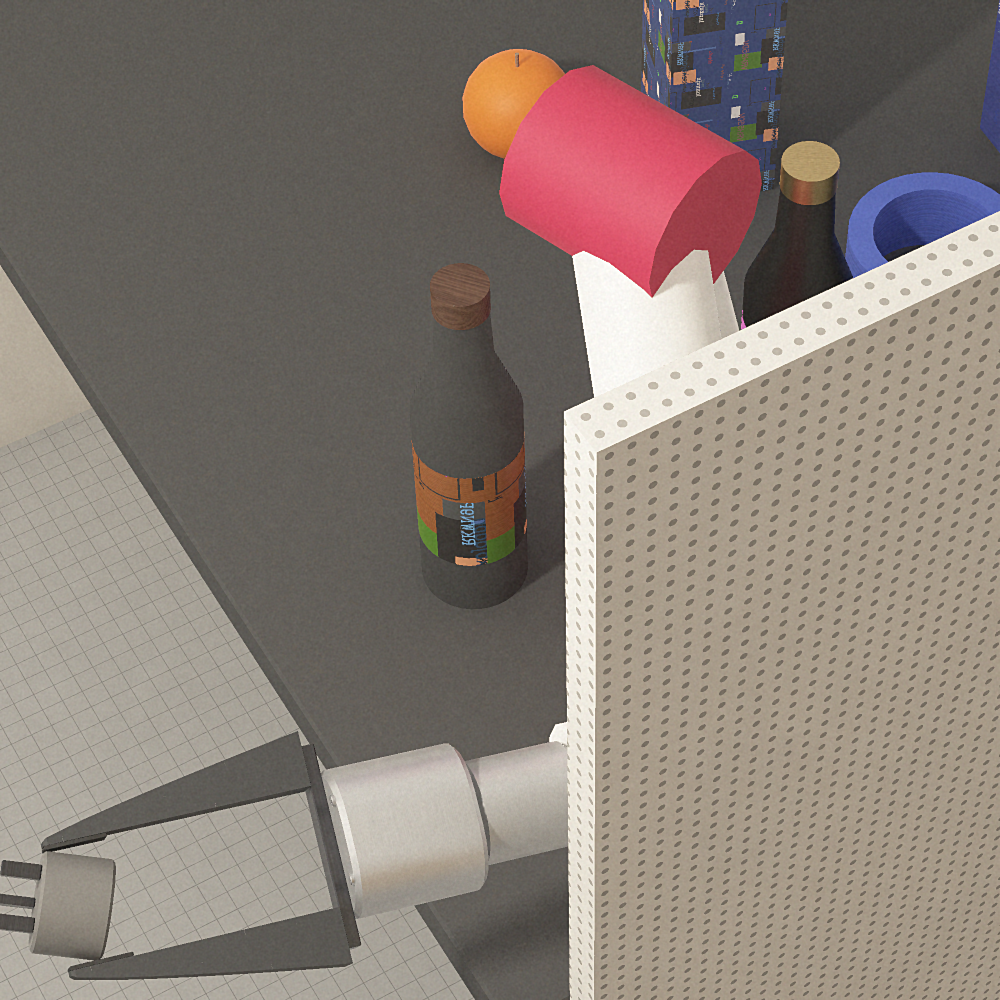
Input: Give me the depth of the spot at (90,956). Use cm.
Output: The camera is 112 cm from the spot at (90,956).
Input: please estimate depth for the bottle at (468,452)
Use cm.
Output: Maybe 140 cm.
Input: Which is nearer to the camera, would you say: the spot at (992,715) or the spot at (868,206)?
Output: The spot at (992,715).
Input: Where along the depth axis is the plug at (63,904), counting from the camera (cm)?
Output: I'd say 111 cm.
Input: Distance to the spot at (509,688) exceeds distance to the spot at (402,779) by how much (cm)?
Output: 32 cm more distance.
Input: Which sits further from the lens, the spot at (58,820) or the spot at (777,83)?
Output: Probably the spot at (58,820).
